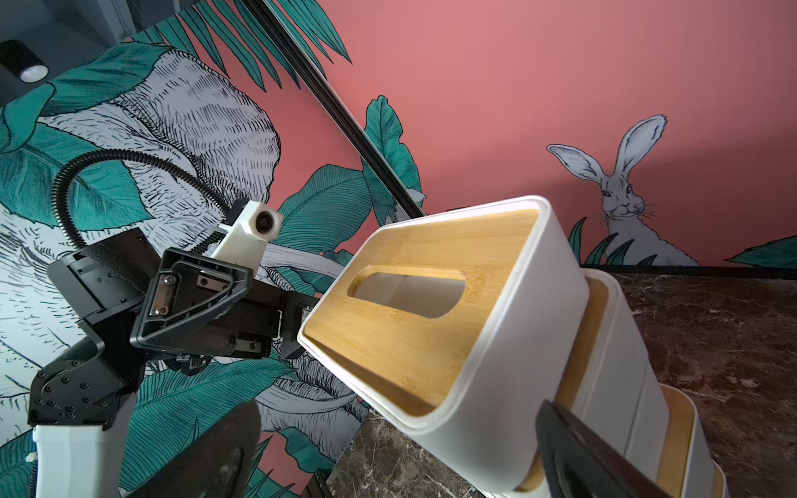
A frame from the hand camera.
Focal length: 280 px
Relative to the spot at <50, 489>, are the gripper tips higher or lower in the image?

Higher

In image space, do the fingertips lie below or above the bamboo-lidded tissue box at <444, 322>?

Below

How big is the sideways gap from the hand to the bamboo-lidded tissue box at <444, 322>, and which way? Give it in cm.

2 cm right

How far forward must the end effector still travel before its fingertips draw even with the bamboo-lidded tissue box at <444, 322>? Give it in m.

Approx. 0.04 m

